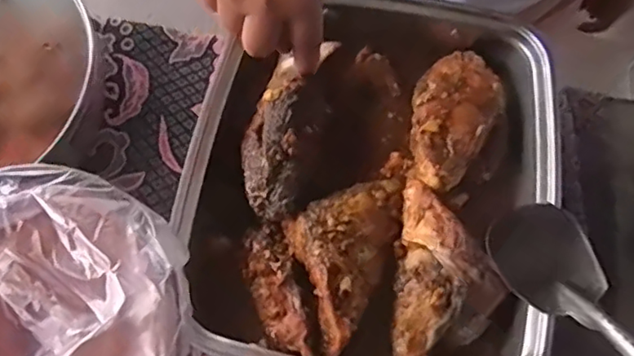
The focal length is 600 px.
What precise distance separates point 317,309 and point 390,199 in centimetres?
10.8

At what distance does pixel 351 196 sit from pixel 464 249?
0.307 feet

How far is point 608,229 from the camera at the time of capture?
561 mm

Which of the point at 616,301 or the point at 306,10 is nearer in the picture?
the point at 306,10

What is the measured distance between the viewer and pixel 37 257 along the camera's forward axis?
0.233 metres

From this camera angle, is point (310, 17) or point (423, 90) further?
point (423, 90)

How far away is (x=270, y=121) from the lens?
0.486 metres

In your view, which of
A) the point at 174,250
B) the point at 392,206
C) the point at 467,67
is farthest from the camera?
the point at 467,67

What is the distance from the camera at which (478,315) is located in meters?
0.448

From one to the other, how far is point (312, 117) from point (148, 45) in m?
0.202

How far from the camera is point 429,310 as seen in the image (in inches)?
17.70

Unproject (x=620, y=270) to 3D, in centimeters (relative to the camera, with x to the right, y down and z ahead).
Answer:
(26.6, 8.2, 55.2)

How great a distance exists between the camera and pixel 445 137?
0.498 meters

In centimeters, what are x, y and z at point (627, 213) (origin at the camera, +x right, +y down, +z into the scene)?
(27.2, 3.2, 55.3)

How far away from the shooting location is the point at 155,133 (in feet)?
1.815

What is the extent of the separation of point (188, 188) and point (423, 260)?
188 mm

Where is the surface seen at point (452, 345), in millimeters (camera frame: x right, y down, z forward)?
(98, 122, 449)

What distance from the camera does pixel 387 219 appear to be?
48.0 centimetres

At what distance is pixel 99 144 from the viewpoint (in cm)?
54.4

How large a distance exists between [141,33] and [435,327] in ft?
1.294

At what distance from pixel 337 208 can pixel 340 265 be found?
4.7 centimetres

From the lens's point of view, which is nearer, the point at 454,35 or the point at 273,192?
the point at 273,192

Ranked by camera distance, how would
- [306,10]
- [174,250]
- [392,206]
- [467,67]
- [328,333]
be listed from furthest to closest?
[467,67]
[392,206]
[328,333]
[306,10]
[174,250]
